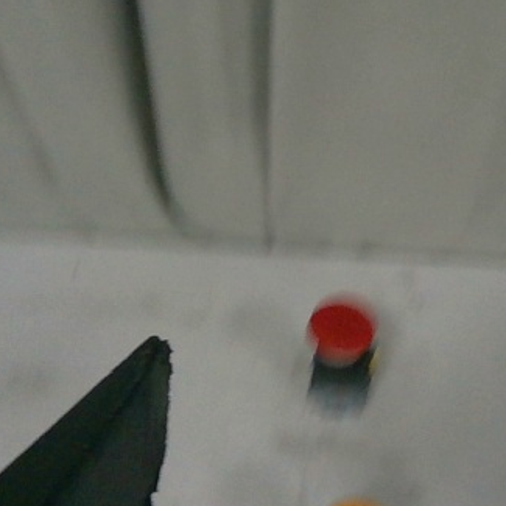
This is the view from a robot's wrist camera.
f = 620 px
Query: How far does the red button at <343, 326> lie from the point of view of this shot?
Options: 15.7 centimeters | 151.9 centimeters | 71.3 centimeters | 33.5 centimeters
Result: 33.5 centimeters
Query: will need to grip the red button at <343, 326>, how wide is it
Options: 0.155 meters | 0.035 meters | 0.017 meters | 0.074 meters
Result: 0.035 meters
